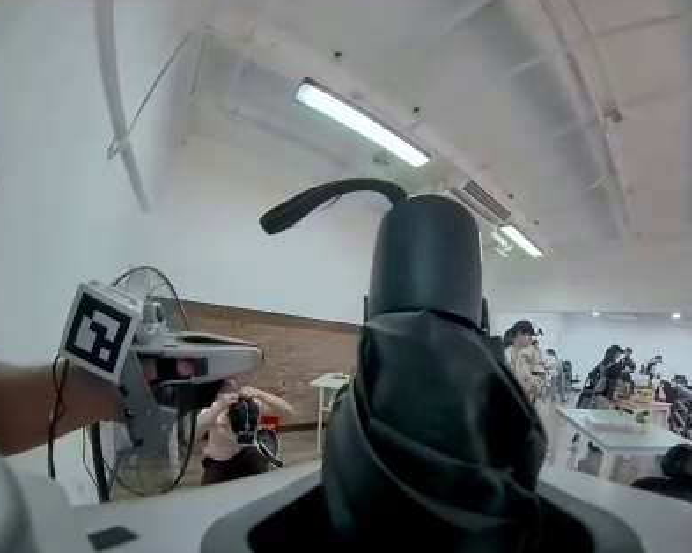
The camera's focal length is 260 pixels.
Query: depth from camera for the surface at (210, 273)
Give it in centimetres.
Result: 259.3 cm
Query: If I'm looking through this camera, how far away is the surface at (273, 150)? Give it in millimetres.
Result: 2823 mm
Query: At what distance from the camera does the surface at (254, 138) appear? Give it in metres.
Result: 2.708 m
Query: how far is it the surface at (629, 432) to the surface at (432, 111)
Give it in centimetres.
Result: 303.3 cm
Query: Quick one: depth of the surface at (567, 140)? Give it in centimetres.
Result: 184.4 cm
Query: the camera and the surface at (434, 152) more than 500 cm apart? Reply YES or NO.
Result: NO
